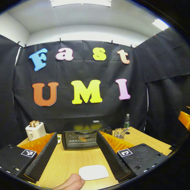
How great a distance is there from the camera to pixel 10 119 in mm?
503

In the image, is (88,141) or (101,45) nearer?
(88,141)

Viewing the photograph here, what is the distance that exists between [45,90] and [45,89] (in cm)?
1.4

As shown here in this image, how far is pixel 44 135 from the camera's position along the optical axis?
58.0 cm

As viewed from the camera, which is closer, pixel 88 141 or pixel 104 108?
pixel 88 141

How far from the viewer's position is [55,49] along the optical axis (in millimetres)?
847

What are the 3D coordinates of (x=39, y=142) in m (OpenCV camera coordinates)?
(-0.074, 0.078, 0.082)

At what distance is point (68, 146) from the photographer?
44.4cm

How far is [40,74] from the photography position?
77.8 cm

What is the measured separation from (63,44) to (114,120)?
125.5 cm

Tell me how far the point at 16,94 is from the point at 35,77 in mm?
316

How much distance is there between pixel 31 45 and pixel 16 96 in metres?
0.85

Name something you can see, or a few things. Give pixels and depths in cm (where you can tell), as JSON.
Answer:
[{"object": "wire holder", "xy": [119, 133]}, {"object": "white plate", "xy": [93, 172]}, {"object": "wooden table", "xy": [74, 161]}, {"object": "white toaster", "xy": [35, 131], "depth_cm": 45.8}, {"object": "green bottle", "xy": [127, 121], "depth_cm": 71.2}]

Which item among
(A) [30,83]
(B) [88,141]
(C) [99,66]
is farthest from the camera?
(C) [99,66]

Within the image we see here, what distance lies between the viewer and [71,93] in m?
0.85

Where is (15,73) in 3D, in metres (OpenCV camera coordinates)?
(-0.911, -0.312, 0.622)

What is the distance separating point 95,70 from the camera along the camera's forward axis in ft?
3.17

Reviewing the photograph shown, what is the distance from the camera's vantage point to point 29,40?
2.511ft
